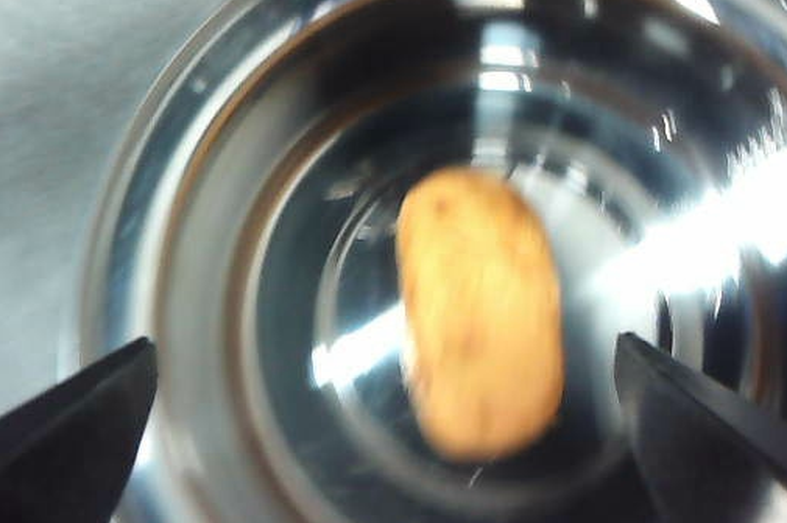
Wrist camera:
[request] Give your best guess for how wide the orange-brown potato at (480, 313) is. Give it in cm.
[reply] Roughly 5 cm.
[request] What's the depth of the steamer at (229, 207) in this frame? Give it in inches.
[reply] Roughly 9 in.
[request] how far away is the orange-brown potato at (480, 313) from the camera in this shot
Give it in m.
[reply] Roughly 0.22 m.
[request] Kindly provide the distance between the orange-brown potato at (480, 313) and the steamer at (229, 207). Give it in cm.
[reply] Roughly 9 cm.
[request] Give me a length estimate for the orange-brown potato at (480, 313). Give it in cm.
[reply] Roughly 9 cm.
